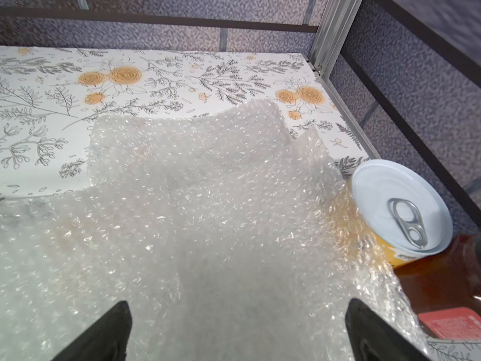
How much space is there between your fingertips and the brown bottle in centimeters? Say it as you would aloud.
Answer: fourteen centimetres
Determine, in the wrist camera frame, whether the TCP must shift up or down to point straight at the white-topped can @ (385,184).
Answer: up
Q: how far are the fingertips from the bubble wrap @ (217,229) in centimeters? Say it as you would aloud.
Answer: eight centimetres
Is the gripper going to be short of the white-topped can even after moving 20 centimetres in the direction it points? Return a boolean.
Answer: false
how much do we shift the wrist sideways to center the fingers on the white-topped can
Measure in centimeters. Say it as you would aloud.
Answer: right by twelve centimetres
